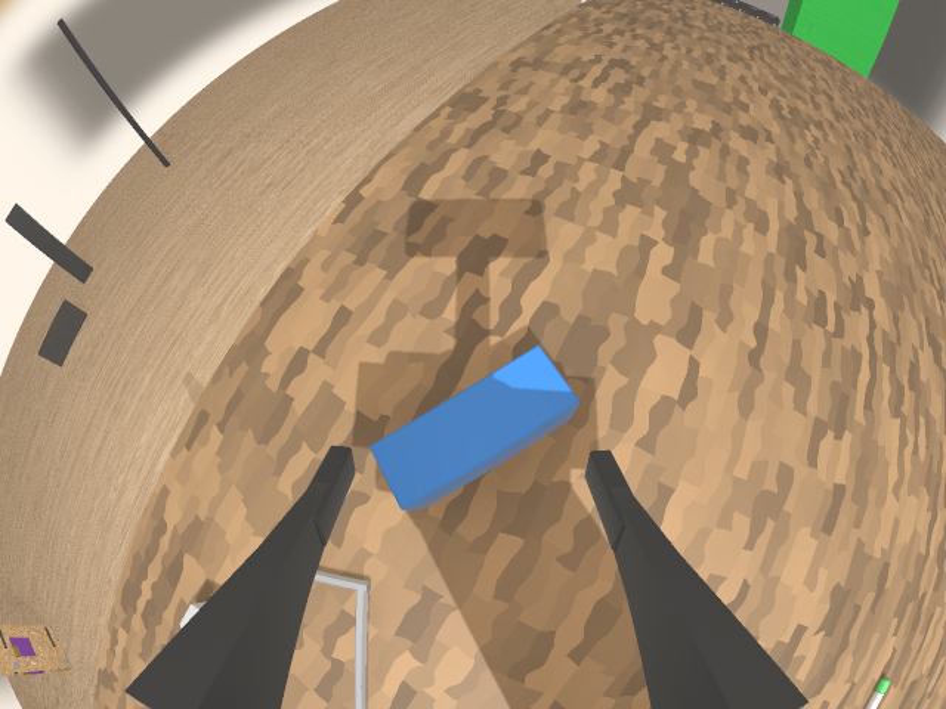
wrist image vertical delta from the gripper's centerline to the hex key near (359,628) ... Down 8 centimeters
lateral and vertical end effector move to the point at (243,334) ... Left 14 centimeters, up 1 centimeter
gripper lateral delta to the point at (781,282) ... Right 18 centimeters
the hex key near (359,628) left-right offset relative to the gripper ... Left 5 centimeters
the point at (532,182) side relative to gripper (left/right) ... Right
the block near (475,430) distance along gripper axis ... 2 centimeters
